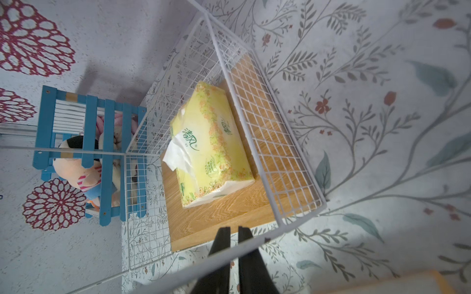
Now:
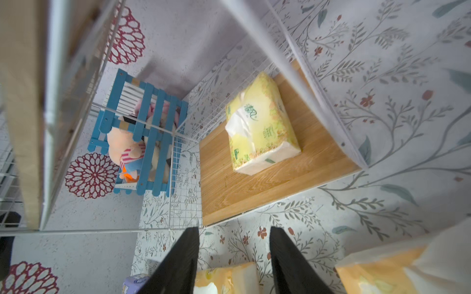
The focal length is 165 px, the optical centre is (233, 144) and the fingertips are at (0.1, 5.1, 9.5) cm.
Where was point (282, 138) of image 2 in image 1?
[226, 175]
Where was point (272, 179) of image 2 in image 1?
[230, 208]
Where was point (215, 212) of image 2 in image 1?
[181, 238]
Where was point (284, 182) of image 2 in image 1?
[242, 214]
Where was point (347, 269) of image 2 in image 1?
out of view
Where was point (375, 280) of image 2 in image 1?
out of view
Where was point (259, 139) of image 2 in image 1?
[202, 176]
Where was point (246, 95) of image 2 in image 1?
[185, 114]
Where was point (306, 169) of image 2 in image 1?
[262, 201]
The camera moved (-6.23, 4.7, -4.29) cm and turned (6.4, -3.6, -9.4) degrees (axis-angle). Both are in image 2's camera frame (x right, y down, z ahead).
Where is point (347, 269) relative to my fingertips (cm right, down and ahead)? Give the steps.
In image 1: out of view, so can't triangulate
Estimated depth ~ 13.3 cm
Right of the camera ~ 9.2 cm
Down from the camera ~ 9.5 cm
Offset = (right, down, depth) - fingertips = (9.2, 9.5, 13.3) - (0.1, 5.1, 9.5) = (9.1, 4.4, 3.8) cm
Between the fingers? no
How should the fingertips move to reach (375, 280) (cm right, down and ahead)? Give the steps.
In image 1: out of view, so can't triangulate
Estimated depth ~ 11.8 cm
Right of the camera ~ 10.2 cm
Down from the camera ~ 9.1 cm
Offset = (right, down, depth) - fingertips = (10.2, 9.1, 11.8) - (0.1, 5.1, 9.5) = (10.1, 4.0, 2.3) cm
Between the fingers? no
